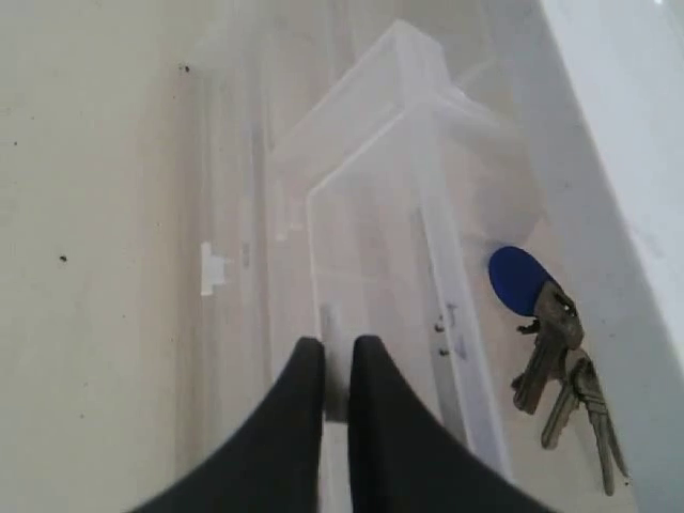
| farther from viewpoint point [177, 61] vs point [310, 452] | point [177, 61] |
| estimated depth of point [60, 398] (centimetres) | 21.9 |
| point [60, 398] ↔ point [177, 61] distance (centimetres) | 21.3 |
| distance camera to point [83, 233] (centimetres) | 25.2 |
| estimated depth of point [53, 135] (centimetres) | 25.9 |
| point [133, 29] observed depth (centimetres) | 32.2 |
| camera depth of point [102, 304] (centimetres) | 24.5 |
